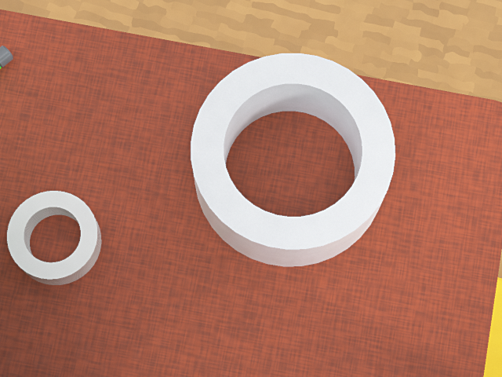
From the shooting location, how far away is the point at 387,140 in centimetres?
65.2

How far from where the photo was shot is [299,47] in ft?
5.029

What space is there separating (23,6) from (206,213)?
0.946 m

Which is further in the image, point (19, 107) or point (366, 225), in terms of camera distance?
point (19, 107)

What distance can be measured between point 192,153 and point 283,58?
0.074m

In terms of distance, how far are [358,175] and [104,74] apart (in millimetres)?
171

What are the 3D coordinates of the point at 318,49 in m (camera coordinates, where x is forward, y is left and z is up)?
(1.532, -0.086, 0.178)

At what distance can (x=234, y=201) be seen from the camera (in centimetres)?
64.3

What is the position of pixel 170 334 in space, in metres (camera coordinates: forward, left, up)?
(0.673, 0.045, -0.082)

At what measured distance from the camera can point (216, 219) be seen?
65.3 cm

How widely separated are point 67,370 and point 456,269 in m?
0.228

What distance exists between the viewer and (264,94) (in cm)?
66.9

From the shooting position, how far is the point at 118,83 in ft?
2.333

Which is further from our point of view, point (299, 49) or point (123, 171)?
point (299, 49)

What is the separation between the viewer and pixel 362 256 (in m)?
0.685

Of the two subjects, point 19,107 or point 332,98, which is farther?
point 19,107

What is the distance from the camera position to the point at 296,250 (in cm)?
64.1

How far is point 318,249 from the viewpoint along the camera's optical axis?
64.5 cm

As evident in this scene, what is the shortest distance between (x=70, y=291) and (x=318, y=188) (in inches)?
6.09

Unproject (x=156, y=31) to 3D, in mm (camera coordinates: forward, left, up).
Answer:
(1538, 122, 202)

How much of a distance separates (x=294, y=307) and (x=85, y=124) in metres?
0.164

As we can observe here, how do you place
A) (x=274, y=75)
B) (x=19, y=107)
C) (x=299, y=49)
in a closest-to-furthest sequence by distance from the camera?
(x=274, y=75) < (x=19, y=107) < (x=299, y=49)

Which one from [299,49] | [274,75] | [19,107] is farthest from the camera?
[299,49]
